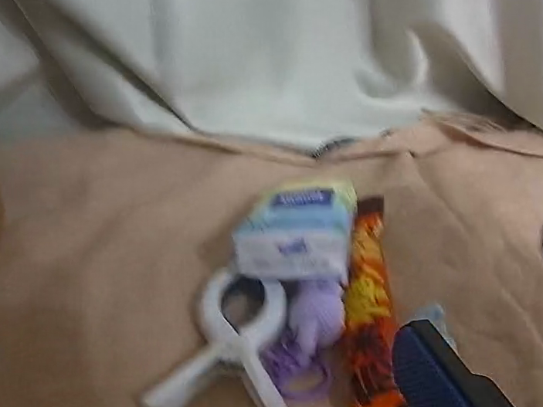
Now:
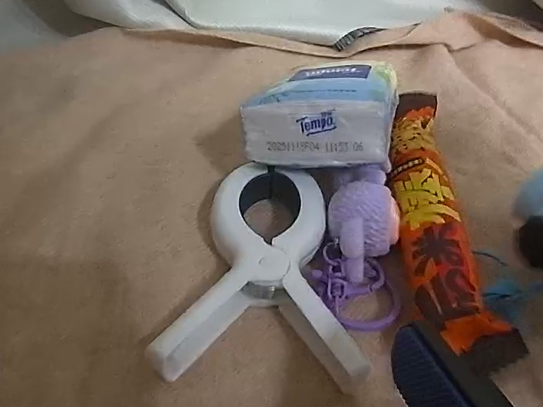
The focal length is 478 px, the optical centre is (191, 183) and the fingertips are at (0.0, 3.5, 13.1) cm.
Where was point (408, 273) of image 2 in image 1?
[345, 360]
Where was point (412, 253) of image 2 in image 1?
[349, 346]
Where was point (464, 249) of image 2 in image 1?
[388, 342]
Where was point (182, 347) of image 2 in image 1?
[165, 400]
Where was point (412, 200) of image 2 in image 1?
[352, 305]
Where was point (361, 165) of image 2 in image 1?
[325, 280]
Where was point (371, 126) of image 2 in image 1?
[334, 249]
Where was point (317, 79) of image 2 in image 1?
[292, 207]
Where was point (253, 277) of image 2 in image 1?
[222, 355]
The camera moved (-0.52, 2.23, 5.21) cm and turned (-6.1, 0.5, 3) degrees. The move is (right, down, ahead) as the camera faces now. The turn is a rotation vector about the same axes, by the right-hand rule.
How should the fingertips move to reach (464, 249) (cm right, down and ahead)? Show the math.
In image 1: (388, 342)
Lens distortion: too large to triangulate
Estimated depth ~ 13.4 cm
Right of the camera ~ 8.7 cm
Down from the camera ~ 2.1 cm
From the fingertips = (right, down, depth) - fingertips = (8.7, 2.1, 13.4) - (0.0, 3.5, 13.1) = (8.7, -1.4, 0.3) cm
If I closed now, would that point be between the fingertips? no
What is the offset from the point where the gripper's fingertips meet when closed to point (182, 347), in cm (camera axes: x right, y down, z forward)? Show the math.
In image 1: (165, 400)
Lens distortion: too large to triangulate
Estimated depth ~ 13.3 cm
Right of the camera ~ -0.3 cm
Down from the camera ~ 4.8 cm
From the fingertips = (right, down, depth) - fingertips = (-0.3, 4.8, 13.3) - (0.0, 3.5, 13.1) = (-0.3, 1.3, 0.2) cm
If I closed now, would that point be between the fingertips? maybe
